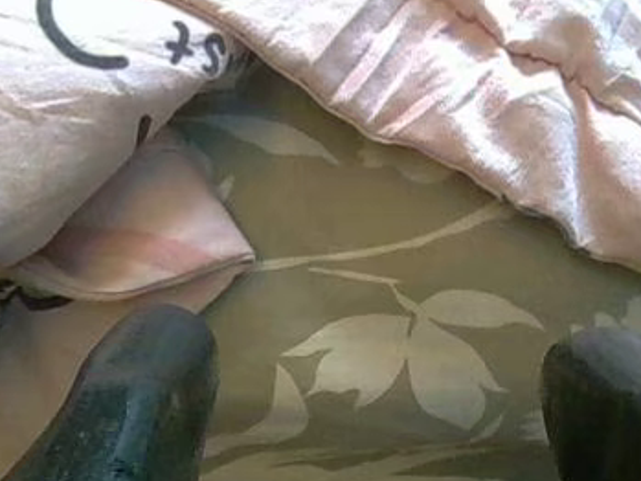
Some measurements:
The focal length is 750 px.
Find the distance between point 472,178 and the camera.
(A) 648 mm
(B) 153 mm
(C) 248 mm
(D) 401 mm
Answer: C
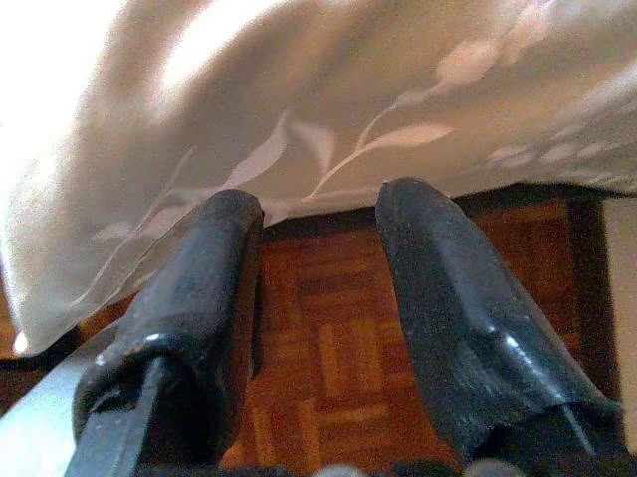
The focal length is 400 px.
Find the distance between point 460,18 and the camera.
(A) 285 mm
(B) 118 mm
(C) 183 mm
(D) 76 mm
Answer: B
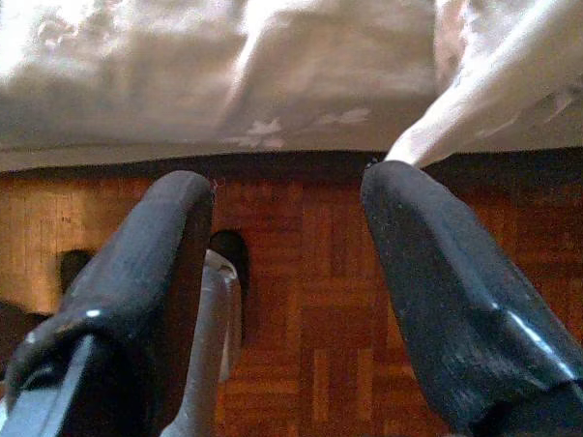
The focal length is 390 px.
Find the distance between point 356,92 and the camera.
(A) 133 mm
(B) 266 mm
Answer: B
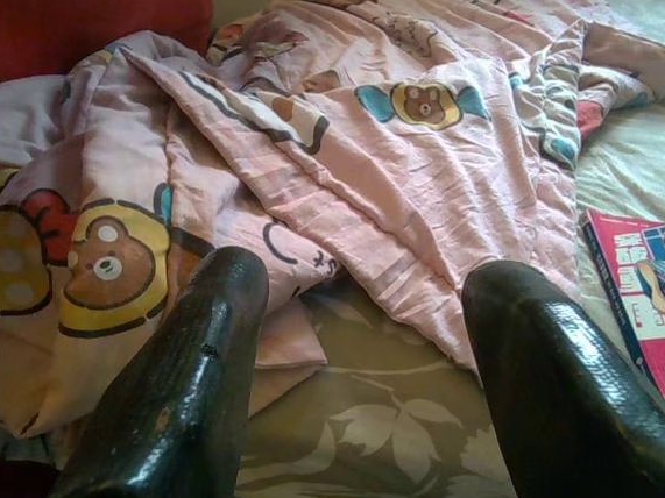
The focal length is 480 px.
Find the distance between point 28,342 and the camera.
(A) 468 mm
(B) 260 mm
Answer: B
